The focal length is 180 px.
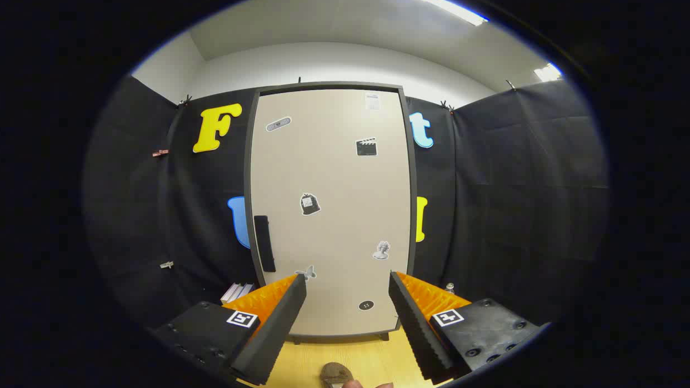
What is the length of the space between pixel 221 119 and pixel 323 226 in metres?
0.990

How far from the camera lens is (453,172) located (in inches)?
37.52

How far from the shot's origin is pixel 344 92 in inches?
14.40

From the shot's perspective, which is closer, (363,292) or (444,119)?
(363,292)

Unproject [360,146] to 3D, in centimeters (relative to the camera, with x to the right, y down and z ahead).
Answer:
(3.2, -11.7, 37.5)

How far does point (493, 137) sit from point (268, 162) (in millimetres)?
987

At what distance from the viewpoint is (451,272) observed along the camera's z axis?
0.861 meters

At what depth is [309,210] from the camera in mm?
367

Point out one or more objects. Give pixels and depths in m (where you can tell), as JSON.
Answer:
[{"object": "brown shoe", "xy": [335, 374]}, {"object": "shoe cabinet", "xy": [332, 160], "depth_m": 0.370}]

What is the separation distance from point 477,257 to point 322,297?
2.725 ft

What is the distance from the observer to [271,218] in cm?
35.8

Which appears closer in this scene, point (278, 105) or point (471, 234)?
point (278, 105)

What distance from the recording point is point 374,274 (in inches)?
15.04

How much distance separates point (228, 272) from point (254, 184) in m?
0.820

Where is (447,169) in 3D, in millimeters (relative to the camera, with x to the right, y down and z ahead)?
(625, -182, 984)

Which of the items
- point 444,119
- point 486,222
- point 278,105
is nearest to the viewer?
point 278,105

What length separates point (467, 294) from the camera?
69.7 centimetres

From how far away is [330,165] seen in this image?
37.0 centimetres
